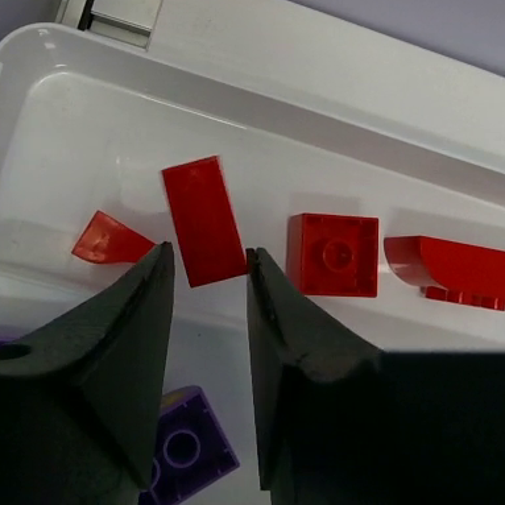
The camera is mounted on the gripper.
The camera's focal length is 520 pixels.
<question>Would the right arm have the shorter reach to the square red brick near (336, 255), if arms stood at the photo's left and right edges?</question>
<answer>yes</answer>
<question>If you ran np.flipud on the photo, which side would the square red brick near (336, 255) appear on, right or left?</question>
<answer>right</answer>
